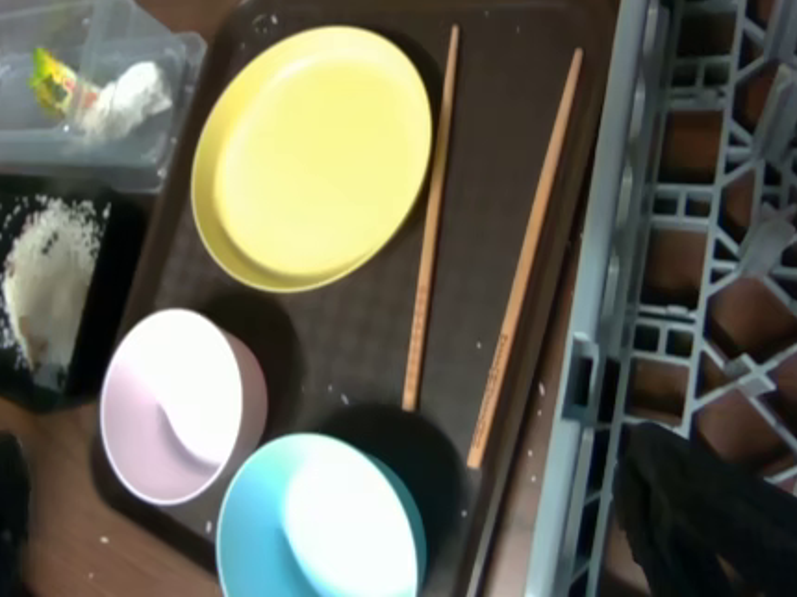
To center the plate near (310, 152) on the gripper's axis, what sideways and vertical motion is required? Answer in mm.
4 mm to the left, 34 mm down
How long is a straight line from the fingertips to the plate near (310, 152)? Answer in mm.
340 mm
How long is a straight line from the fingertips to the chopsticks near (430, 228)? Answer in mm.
277 mm
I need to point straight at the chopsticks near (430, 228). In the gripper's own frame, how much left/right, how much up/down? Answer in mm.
68 mm to the right, 60 mm down
